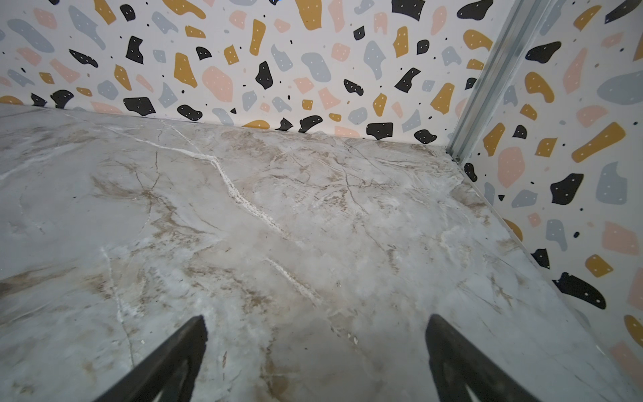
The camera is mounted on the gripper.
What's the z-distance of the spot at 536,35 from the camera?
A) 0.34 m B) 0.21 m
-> A
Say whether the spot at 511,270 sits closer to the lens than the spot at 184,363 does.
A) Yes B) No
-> B
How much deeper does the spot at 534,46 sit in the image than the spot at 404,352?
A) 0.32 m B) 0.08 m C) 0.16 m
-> C
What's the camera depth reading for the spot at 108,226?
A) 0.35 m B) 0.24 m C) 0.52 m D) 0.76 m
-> B
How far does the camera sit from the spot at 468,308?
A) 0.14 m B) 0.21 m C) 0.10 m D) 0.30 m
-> B
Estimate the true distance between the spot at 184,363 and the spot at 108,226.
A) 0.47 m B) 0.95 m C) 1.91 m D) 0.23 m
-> D
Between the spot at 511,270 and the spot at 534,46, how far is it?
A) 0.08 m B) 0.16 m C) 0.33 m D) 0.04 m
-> C
